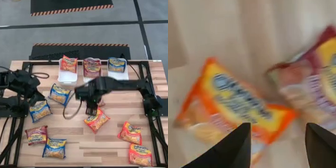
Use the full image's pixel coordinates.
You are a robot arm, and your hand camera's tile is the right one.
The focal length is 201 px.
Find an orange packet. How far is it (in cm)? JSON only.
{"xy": [229, 109], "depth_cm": 26.3}
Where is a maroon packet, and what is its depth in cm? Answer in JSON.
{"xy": [332, 89], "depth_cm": 25.3}
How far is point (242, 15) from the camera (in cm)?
27.4
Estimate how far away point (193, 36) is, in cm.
28.0
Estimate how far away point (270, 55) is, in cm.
28.5
